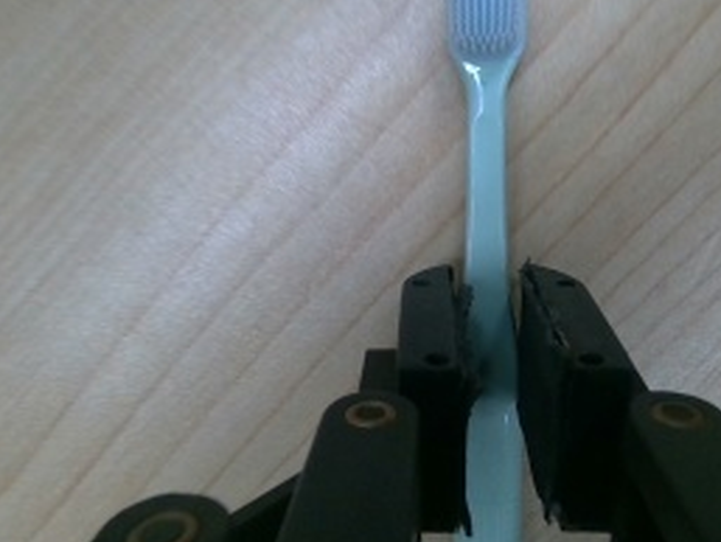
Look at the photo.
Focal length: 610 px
Q1. Measured from the camera, is pixel x=26, y=433 farther than the pale green toothbrush near x=492, y=183? (Y/N)
A1. Y.

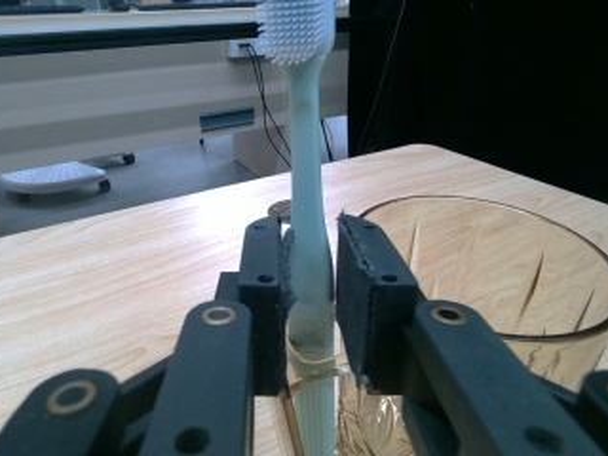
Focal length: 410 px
Q2. Measured from the camera, is the toothbrush near x=308, y=236 farther than the table near x=37, y=285? (Y/N)
A2. N.

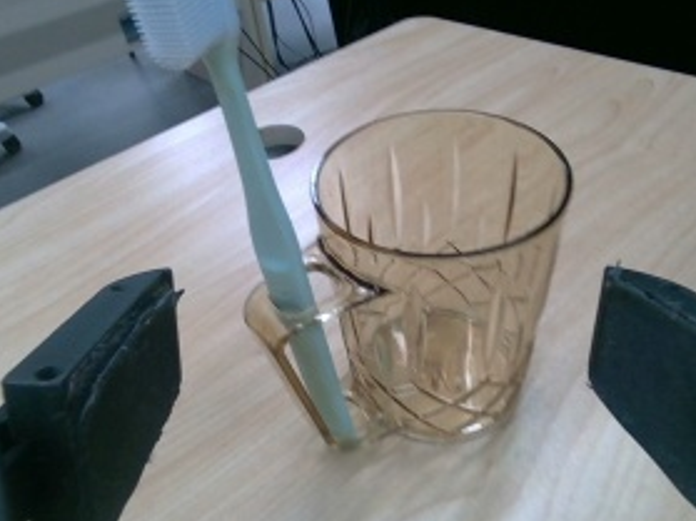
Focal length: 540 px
Q3. Measured from the camera, is pixel x=288, y=512 farther than the cup near x=447, y=277? (Y/N)
A3. Y.

